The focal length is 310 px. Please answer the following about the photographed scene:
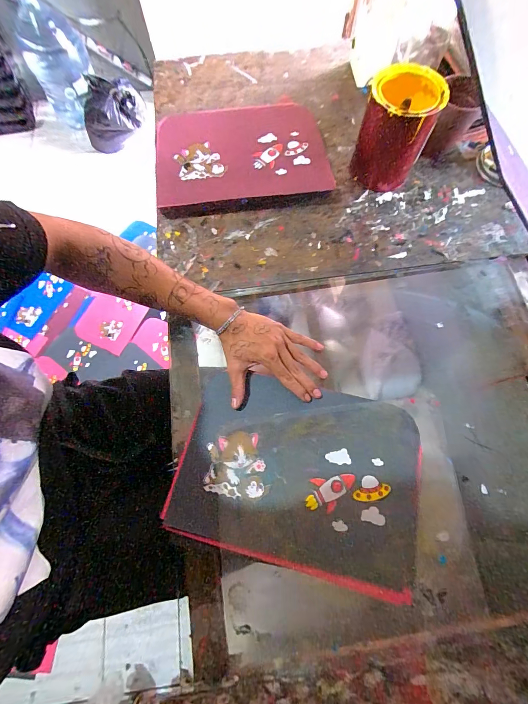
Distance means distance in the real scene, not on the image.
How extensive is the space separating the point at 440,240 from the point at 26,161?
5.478 feet

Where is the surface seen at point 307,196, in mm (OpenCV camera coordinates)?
(78, -277, 556)

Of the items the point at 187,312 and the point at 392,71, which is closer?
the point at 187,312

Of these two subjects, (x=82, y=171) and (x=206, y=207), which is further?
(x=82, y=171)

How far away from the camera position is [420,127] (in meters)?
0.468

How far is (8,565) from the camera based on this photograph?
27.0cm

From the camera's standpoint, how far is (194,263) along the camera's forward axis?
52.8cm

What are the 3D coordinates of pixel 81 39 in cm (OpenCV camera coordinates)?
(-63.7, -109.1, 108.6)

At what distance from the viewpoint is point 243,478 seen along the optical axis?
41.3cm

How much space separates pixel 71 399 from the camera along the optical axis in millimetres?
489

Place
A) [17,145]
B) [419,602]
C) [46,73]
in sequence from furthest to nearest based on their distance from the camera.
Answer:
[17,145] → [46,73] → [419,602]

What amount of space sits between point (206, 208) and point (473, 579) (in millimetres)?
660

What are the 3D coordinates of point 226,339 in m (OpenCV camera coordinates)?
(-0.054, -0.018, 0.444)

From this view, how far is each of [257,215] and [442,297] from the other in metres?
0.340

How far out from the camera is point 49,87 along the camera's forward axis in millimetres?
1126

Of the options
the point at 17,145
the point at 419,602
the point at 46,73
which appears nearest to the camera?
the point at 419,602

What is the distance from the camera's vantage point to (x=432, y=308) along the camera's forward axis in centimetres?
49.8

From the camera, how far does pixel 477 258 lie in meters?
0.520

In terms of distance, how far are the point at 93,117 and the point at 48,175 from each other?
0.411 metres

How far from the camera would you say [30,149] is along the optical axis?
1293 millimetres

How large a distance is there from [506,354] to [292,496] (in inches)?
15.10

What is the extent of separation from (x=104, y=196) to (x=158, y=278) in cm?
142.7

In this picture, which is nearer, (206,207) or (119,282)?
(119,282)
